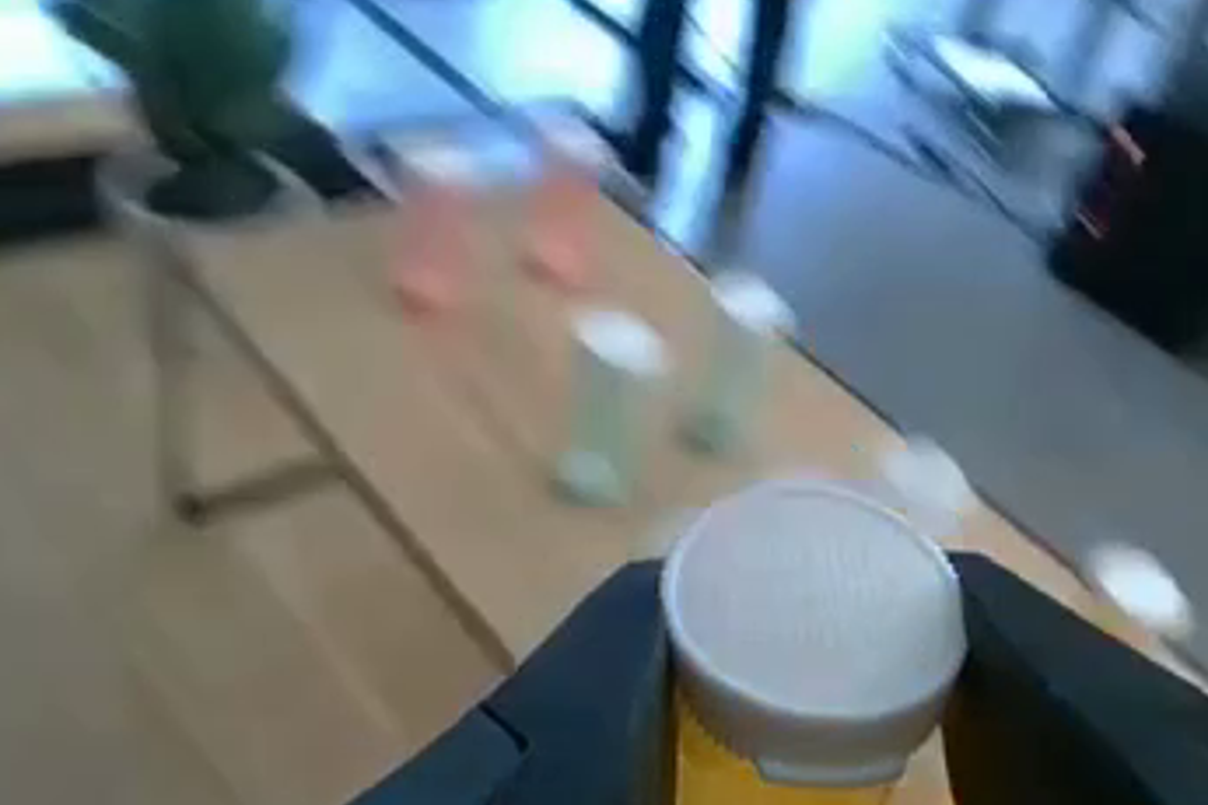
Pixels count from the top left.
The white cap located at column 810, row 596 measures 27 millimeters across.
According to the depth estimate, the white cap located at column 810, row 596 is 97 millimeters from the camera.
